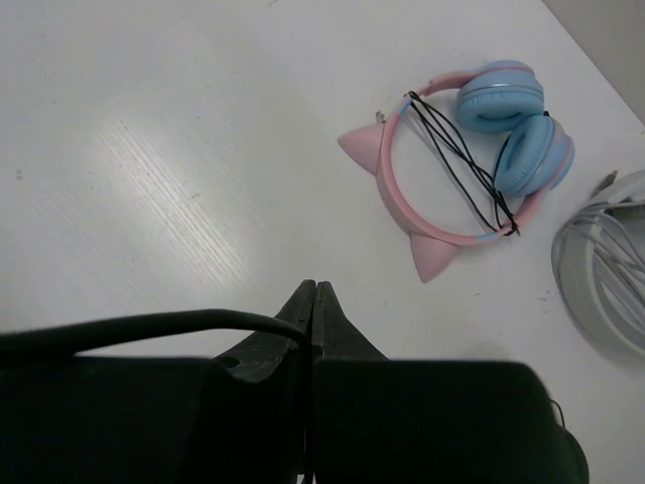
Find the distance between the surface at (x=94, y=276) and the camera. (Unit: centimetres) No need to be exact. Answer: Close to 33 centimetres.
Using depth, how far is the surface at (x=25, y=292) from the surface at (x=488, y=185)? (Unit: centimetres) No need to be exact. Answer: The distance is about 42 centimetres.
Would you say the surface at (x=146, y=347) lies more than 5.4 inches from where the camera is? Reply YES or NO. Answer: YES
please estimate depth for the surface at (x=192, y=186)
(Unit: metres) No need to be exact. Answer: About 0.36 metres.
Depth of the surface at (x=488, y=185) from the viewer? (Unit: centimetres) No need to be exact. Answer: About 40 centimetres.
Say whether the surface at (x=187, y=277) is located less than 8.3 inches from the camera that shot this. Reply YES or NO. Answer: NO
